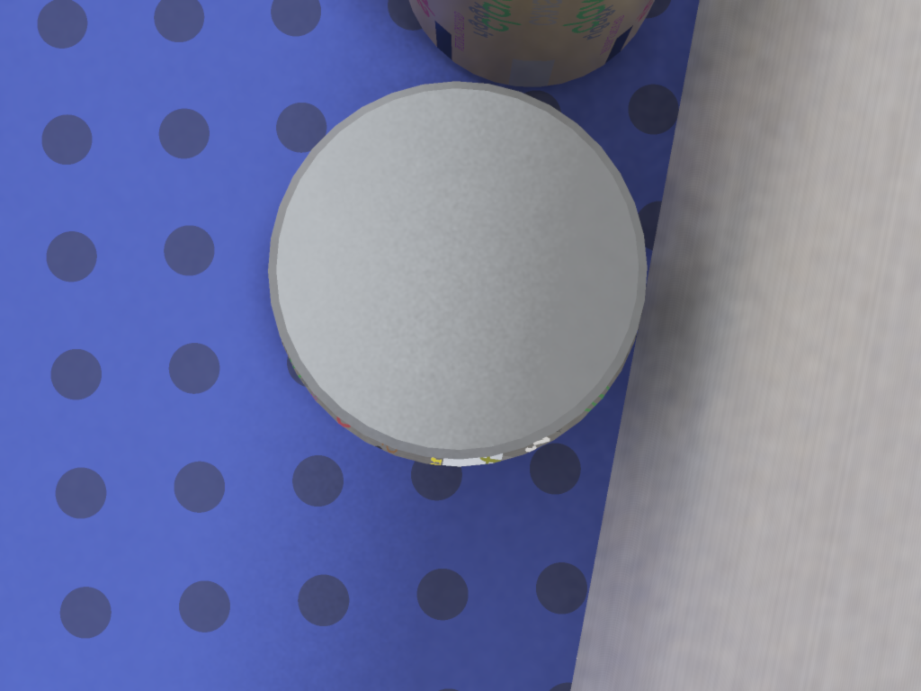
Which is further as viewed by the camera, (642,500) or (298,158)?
(298,158)

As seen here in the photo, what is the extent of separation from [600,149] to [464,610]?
0.149m

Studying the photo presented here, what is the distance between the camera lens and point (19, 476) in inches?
10.63

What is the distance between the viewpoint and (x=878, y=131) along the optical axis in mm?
123

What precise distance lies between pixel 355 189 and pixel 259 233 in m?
0.104

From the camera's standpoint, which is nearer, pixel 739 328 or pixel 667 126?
pixel 739 328

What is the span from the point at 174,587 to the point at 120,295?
0.286ft

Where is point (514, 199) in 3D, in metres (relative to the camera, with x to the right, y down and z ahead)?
(0.010, -0.028, 0.176)

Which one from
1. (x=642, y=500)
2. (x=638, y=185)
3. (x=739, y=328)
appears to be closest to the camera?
(x=739, y=328)

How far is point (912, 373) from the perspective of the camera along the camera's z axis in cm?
10.1

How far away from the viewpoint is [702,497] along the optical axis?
172 mm

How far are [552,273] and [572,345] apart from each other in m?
0.014

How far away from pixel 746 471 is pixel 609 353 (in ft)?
0.120

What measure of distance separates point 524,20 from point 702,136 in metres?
0.054

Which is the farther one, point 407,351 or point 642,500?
point 642,500

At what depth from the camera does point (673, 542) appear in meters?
0.186

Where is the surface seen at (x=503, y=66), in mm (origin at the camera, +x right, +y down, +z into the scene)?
(12, -76, 252)

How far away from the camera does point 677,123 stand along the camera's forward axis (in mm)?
271

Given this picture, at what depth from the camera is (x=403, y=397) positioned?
6.88 inches

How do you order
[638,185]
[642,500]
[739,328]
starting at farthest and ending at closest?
[638,185]
[642,500]
[739,328]

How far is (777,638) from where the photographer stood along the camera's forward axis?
0.124 metres

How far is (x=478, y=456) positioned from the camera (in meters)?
0.176

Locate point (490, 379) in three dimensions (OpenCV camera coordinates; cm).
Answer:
(0.6, 0.6, 17.5)
